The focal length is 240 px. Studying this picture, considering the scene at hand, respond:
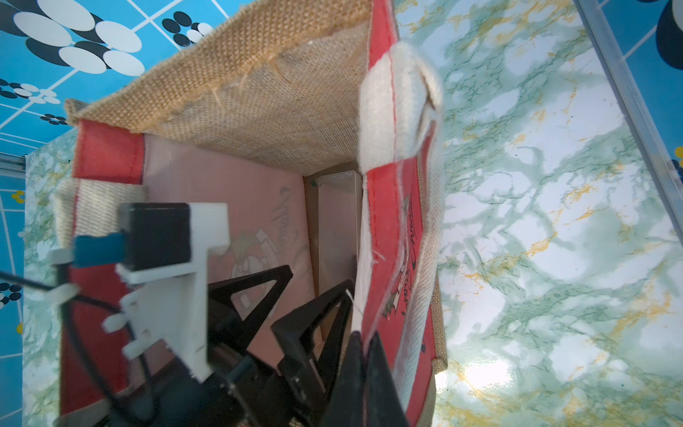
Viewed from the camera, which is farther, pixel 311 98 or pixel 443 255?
pixel 443 255

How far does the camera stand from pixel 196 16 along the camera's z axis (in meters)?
0.407

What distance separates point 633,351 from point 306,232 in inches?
14.65

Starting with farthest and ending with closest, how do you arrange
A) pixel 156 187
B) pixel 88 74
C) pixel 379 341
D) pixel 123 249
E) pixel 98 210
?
pixel 88 74, pixel 156 187, pixel 98 210, pixel 123 249, pixel 379 341

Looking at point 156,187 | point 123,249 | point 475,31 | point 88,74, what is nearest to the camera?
point 123,249

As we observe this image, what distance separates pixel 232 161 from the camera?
22.5 cm

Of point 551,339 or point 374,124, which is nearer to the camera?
point 374,124

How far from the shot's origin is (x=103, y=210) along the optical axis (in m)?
0.146

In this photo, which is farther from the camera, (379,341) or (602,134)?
(602,134)

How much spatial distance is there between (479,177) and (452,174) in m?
0.031

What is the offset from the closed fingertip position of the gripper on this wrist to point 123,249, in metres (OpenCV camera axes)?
(-0.111, -0.033, 0.019)

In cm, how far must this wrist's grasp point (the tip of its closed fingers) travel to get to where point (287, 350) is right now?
6.9

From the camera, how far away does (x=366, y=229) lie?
0.090m

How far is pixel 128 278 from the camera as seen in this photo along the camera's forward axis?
11.2 cm

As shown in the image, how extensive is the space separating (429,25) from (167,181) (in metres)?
0.361

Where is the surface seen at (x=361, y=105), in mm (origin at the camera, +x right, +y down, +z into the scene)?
(3, -36, 89)

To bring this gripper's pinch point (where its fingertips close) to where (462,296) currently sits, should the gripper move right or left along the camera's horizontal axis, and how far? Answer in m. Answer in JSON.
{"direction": "right", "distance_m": 0.128}

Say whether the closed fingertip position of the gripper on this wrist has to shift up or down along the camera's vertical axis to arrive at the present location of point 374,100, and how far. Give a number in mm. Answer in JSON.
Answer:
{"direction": "up", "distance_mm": 87}

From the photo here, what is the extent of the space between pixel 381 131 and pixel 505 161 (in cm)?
26.6

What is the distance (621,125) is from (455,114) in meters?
0.171

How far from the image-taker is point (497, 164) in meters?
0.288

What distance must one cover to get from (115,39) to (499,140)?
63.5 centimetres

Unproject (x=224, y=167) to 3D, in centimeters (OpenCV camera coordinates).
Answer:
(-11.7, -3.6, 21.7)

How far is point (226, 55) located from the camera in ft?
0.396

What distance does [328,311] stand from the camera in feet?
0.560

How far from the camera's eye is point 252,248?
25.1cm

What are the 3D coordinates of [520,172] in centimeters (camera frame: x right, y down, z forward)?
(19.7, -4.0, 28.0)
